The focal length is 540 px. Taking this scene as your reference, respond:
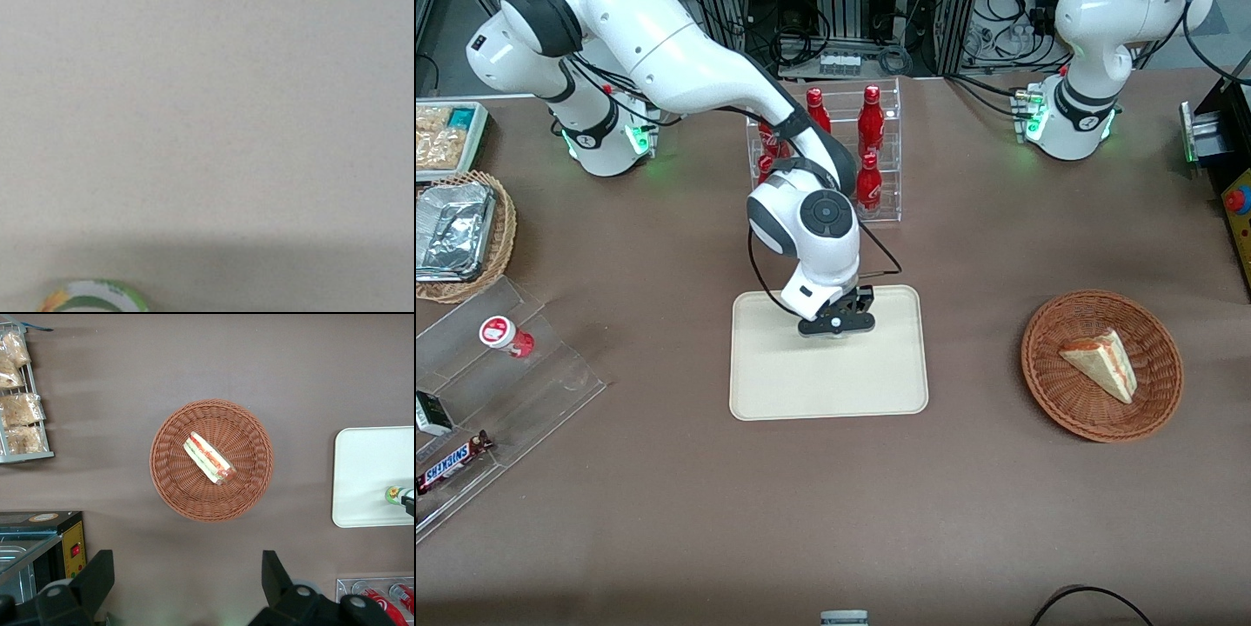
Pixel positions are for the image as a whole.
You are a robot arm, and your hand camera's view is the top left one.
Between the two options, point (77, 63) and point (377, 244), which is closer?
point (77, 63)

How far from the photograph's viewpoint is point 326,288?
0.758ft

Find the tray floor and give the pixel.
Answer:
(114,74)

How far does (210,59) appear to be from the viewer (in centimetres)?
22.0

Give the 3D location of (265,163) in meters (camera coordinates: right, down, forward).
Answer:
(0.023, 0.004, 0.225)

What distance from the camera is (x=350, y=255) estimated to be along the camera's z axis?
23.2 cm

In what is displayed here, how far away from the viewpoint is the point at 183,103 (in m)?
0.219

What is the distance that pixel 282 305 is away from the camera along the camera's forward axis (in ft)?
0.749

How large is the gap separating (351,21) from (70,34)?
0.363ft

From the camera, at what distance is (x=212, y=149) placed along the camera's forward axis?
0.727ft

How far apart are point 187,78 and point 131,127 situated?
29 mm

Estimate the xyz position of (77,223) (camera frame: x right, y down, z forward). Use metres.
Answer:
(-0.052, 0.028, 0.213)

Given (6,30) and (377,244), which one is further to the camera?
(377,244)

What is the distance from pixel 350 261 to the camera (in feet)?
0.762

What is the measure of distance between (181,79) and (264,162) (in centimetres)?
4.7

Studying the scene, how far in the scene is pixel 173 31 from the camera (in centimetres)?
21.8

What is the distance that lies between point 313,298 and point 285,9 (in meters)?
0.118
